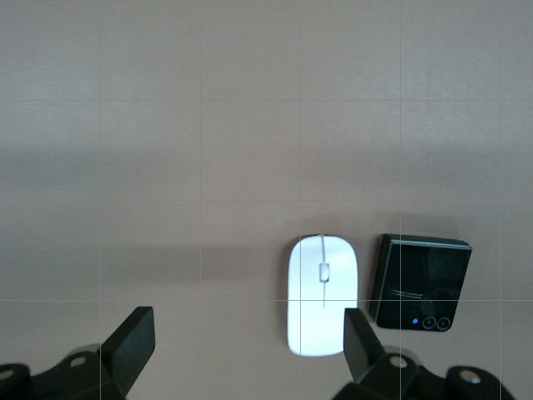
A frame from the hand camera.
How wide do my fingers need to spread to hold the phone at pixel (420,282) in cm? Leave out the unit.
7.6
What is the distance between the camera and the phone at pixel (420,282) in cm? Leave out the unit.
27.6
